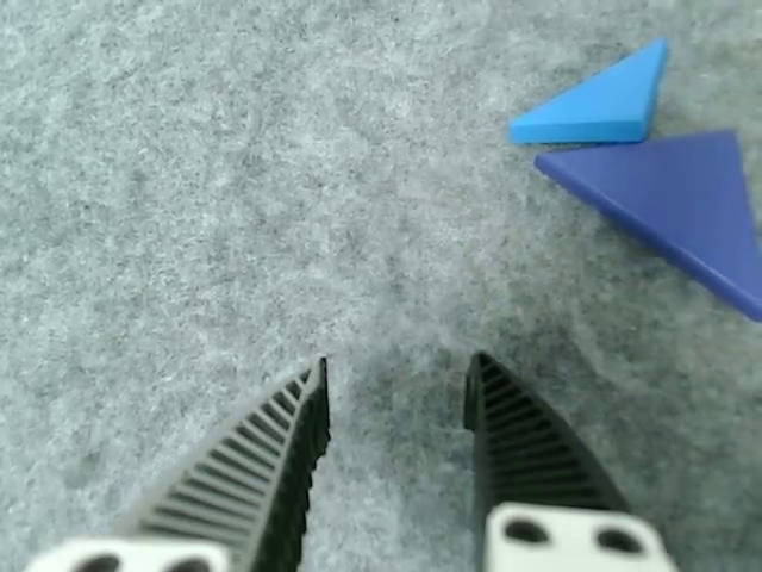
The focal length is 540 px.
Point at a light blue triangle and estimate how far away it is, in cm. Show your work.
Position in the image: (601, 100)
Endpoints: (583, 81), (617, 142)
Size in pixels = √((617 - 583)² + (142 - 81)²) = 70 px
True size ≈ 1.8 cm
Distance from the camera = focal length · true size / size in pixels = 540 · 1.8 / 70 = 13.9 cm
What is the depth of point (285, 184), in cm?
16.1
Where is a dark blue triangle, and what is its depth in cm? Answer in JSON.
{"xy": [679, 196], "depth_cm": 13.3}
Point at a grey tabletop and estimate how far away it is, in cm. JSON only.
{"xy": [180, 178], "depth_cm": 16.5}
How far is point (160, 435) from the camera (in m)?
0.159
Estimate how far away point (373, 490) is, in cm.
14.9
